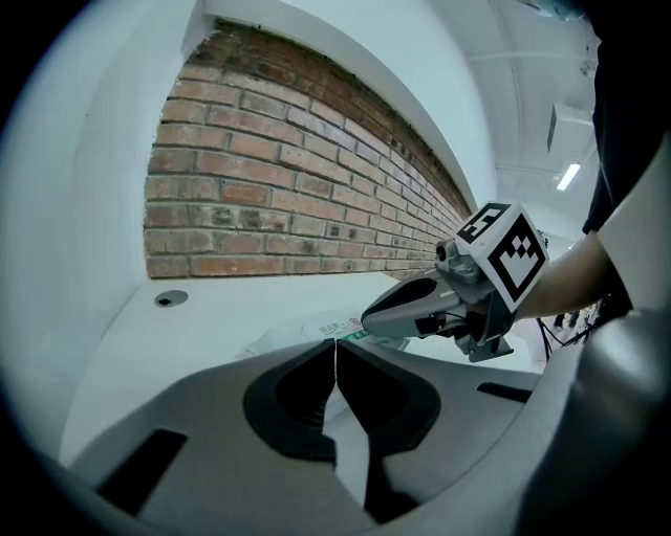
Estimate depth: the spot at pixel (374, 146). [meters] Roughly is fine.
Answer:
0.50
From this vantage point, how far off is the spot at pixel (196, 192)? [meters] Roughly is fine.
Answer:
0.26
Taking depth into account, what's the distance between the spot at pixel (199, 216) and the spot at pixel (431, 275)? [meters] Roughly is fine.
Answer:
0.45
